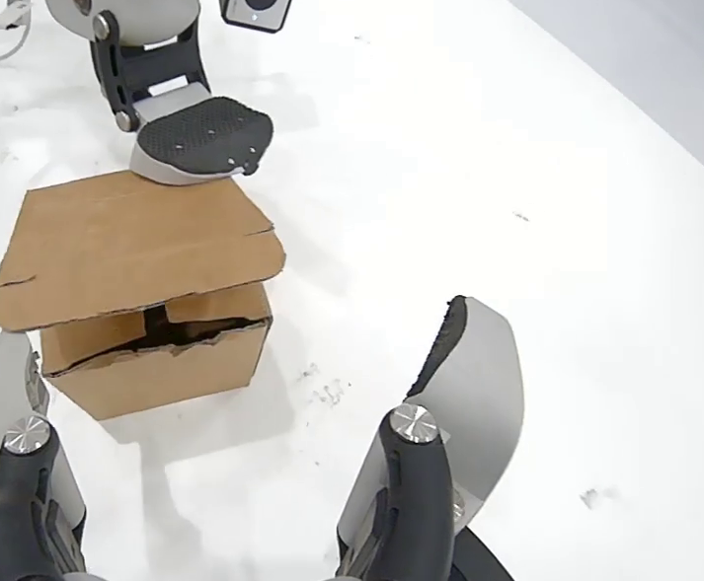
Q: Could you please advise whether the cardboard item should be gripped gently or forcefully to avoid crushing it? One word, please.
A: Gently
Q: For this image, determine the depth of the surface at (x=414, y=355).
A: 27 cm
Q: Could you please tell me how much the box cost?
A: Can't tell from the photo
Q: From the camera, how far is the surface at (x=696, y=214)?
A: 36 cm
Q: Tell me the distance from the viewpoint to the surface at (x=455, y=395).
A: 9 cm
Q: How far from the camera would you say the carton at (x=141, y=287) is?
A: 14 cm
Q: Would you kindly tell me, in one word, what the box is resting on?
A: Table
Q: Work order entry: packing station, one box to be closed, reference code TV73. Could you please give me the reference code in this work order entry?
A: TV73
